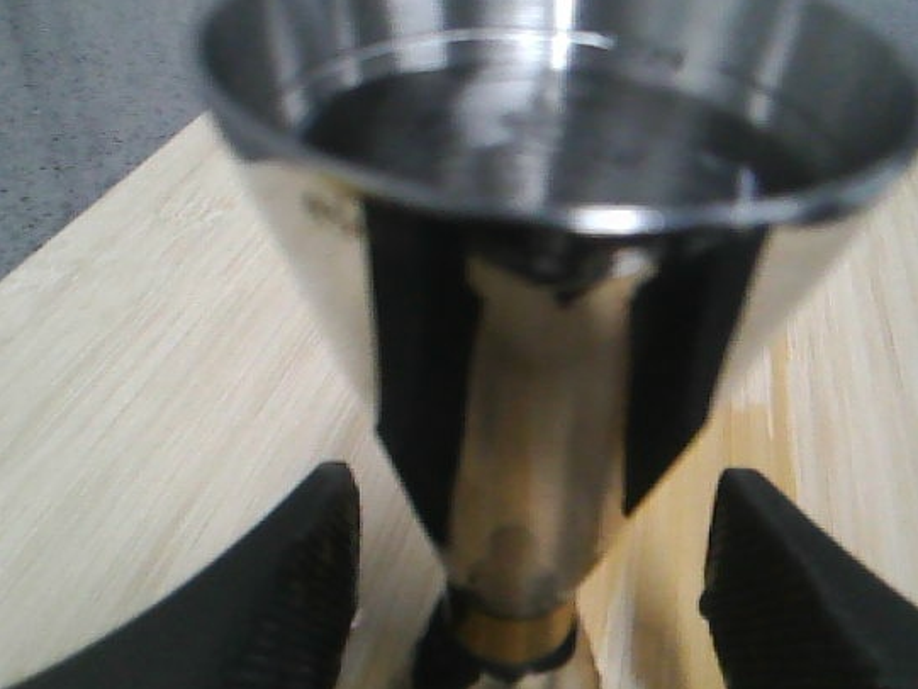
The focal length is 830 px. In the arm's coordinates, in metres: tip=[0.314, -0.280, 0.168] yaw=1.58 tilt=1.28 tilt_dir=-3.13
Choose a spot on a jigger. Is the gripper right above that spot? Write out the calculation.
Jigger: pixel (557, 165)
Where the gripper would land: (528, 670)
Gap right in the image ~ 0.000 m
Gap up in the image ~ 0.015 m
Image right, in the arm's axes = (cos(yaw), sin(yaw)) = (cos(1.58), sin(1.58)) = (-0.009, 1.000)
Image up, in the arm's axes = (-sin(yaw), cos(yaw)) = (-1.000, -0.009)
Move = gap right * image right + gap up * image up = 0.000 * (-0.009, 1.000) + 0.015 * (-1.000, -0.009) = (-0.015, 0.000) m
New position = tip + move = (0.314, -0.280) + (-0.015, 0.000) = (0.299, -0.280) m
Distance to move = sqrt((-0.015)**2 + 0.000**2) = 0.015 m
Lined up (within 0.02 m)? 0.015 < 0.02, so yes
